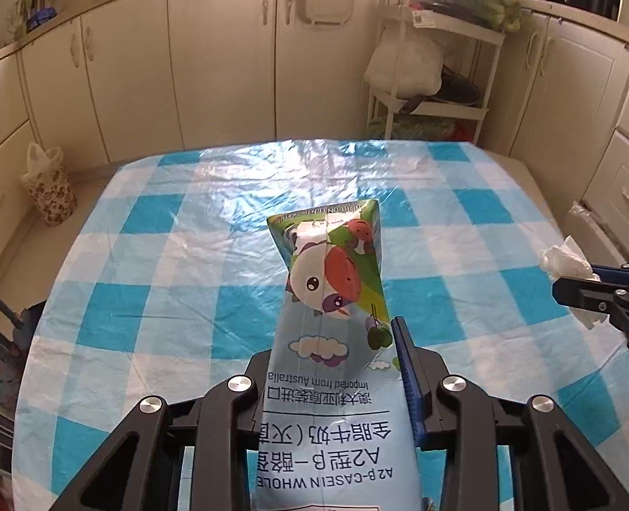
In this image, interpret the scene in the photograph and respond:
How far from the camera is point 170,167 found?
1.031 feet

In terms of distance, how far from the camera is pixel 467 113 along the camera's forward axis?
2.631 ft

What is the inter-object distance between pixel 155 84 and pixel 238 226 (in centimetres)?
98.1

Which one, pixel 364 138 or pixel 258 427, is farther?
pixel 364 138

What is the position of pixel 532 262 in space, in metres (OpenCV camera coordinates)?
(0.196, 0.007, 0.223)

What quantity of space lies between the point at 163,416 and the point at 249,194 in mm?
238

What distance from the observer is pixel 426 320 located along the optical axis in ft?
0.624

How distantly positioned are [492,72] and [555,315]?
90.2cm

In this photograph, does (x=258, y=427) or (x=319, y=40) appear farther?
(x=319, y=40)

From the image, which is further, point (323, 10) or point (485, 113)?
point (485, 113)

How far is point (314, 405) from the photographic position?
0.248ft

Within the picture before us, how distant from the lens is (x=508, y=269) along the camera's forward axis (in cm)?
21.9

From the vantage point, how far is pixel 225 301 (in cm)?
20.0

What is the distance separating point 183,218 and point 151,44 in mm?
946

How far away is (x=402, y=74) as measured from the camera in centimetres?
70.4

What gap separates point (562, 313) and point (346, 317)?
0.215 meters

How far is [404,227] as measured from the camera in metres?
0.253

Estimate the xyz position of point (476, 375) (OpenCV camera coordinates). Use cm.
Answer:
(9.9, 7.6, 16.0)

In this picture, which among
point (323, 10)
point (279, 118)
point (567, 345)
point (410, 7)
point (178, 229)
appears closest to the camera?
point (567, 345)

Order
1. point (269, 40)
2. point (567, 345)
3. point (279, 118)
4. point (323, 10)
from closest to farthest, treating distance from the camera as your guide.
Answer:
point (567, 345), point (323, 10), point (269, 40), point (279, 118)

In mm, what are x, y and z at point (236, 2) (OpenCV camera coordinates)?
(-274, -795, 688)

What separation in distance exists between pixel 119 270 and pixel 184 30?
953mm

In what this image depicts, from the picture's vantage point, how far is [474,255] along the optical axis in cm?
23.1
